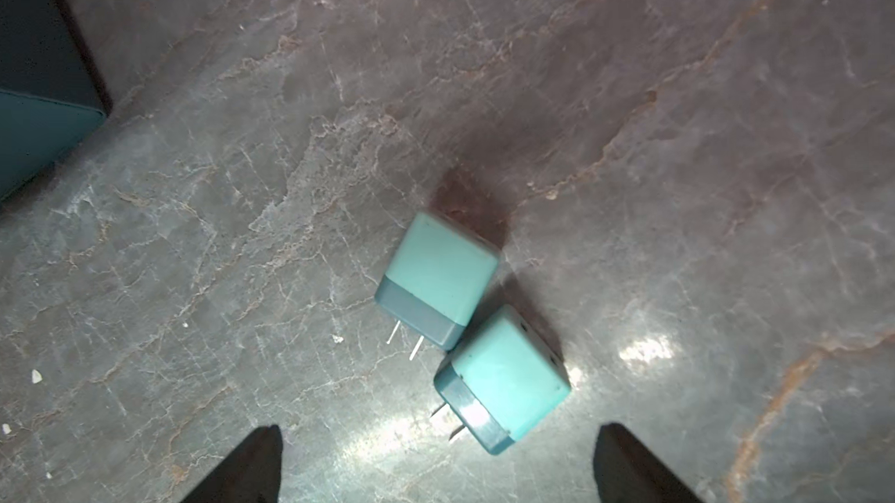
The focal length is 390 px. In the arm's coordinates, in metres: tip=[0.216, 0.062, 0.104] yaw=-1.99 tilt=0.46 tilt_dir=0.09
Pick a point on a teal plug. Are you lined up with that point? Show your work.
Teal plug: pixel (503, 383)
Spot straight below the gripper: (475, 345)
Gap right in the picture ≈ 0.012 m
Gap up in the picture ≈ -0.013 m
Picture right, in the arm's axes = (cos(yaw), sin(yaw)) = (cos(-1.99), sin(-1.99)) = (-0.407, -0.913)
Picture up, in the arm's axes = (-sin(yaw), cos(yaw)) = (0.913, -0.407)
Move = gap right × picture right + gap up × picture up = 0.012 × (-0.407, -0.913) + (-0.013) × (0.913, -0.407) = (-0.017, -0.006) m
Goal = tip + move = (0.216, 0.062) + (-0.017, -0.006) = (0.199, 0.056) m
Length of the move = √((-0.017)² + (-0.006)²) = 0.018 m
Lined up (within 0.02 m)? 0.018 < 0.02, so yes
